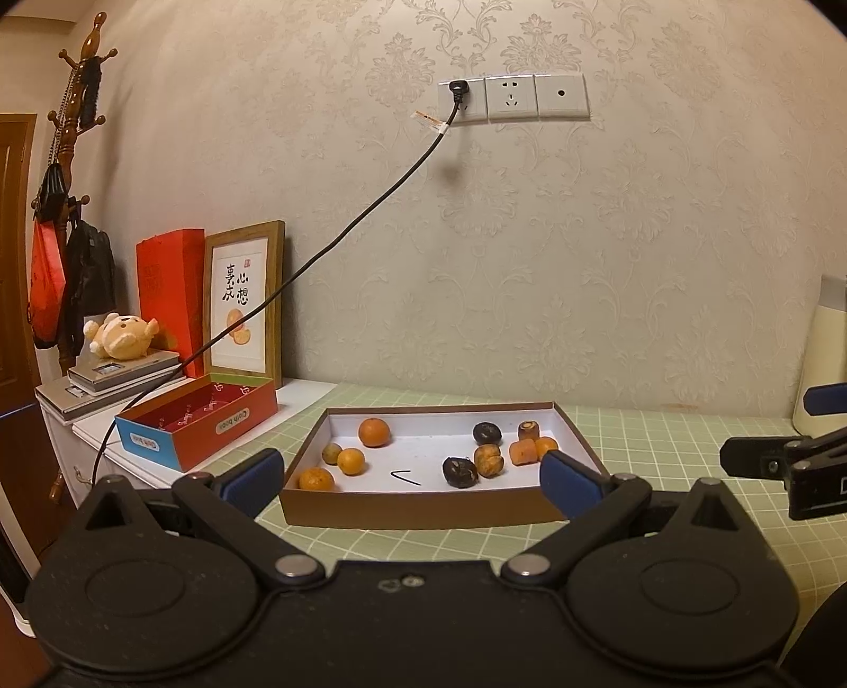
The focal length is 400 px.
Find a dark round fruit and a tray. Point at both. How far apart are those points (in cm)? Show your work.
Dark round fruit: pixel (460, 471), depth ≈ 42.0 cm
Tray: pixel (380, 500), depth ≈ 35.1 cm
Gap across the image ≈ 8.1 cm
Depth gap = 42.0 - 35.1 = 6.9 cm
Total distance = √(gap across the image² + depth gap²) = √(8.1² + 6.9²) = 10.6 cm
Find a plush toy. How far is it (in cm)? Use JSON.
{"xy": [122, 337], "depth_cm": 75.9}
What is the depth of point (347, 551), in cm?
33.0
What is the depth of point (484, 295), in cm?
67.1
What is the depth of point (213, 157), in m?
0.82
